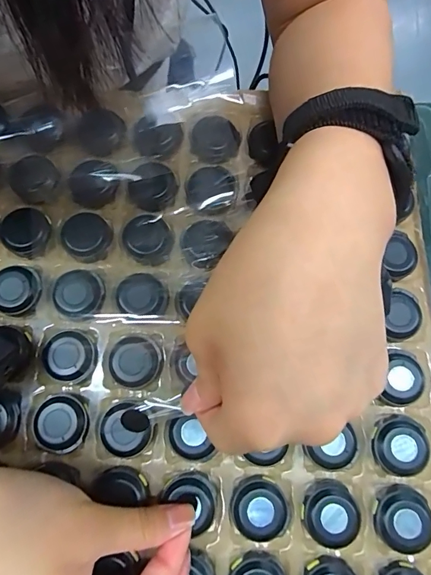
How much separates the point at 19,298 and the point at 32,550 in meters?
0.130

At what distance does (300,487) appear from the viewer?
21.0cm

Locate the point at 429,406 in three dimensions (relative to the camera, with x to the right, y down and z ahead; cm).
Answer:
(11.7, 6.5, 21.7)

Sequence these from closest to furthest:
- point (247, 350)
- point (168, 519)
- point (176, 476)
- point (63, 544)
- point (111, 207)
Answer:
1. point (247, 350)
2. point (63, 544)
3. point (168, 519)
4. point (176, 476)
5. point (111, 207)

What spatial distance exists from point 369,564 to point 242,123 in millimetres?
261

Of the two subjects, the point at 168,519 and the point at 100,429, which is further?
the point at 100,429

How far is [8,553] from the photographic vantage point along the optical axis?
0.148m

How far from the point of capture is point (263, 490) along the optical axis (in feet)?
0.682

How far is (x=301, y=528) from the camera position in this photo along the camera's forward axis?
20.5cm

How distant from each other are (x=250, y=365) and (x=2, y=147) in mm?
223

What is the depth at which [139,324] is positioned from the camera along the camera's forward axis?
228 mm

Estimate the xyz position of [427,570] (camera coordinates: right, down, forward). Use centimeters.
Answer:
(10.7, 14.3, 20.0)

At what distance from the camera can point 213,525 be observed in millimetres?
205

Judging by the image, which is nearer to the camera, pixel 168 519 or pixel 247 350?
pixel 247 350

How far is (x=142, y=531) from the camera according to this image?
176 mm

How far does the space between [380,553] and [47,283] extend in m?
0.232

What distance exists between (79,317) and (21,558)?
0.115 metres

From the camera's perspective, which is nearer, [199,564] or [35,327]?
[199,564]

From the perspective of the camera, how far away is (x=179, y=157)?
251 millimetres

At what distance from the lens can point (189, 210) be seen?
24.2 centimetres

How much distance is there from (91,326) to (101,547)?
0.108m

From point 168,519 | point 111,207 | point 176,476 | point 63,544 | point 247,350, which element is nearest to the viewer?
point 247,350

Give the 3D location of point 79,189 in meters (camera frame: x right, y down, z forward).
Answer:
(-0.086, -0.062, 0.251)
